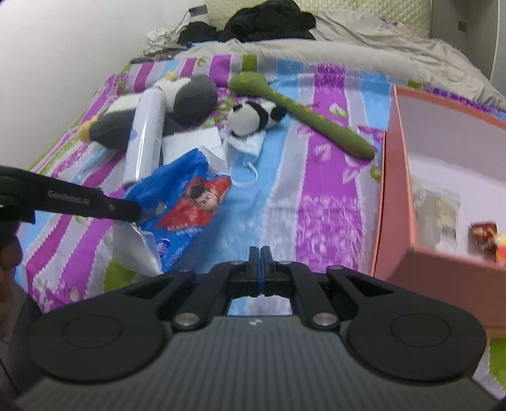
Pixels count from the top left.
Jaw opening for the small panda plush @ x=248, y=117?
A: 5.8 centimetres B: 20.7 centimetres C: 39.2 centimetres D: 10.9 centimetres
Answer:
A
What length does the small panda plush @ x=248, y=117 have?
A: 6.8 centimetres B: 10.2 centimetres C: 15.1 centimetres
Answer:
B
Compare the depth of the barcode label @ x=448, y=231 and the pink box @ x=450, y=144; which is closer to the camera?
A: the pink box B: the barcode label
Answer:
B
